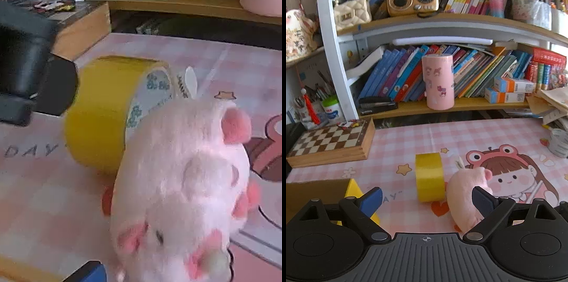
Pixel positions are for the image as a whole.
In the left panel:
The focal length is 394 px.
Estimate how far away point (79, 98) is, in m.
0.231
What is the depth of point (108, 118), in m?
0.227
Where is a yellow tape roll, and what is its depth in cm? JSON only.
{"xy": [100, 116], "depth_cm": 22.8}
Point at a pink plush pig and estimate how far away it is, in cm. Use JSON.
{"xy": [181, 198], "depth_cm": 18.5}
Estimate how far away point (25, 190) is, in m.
0.270
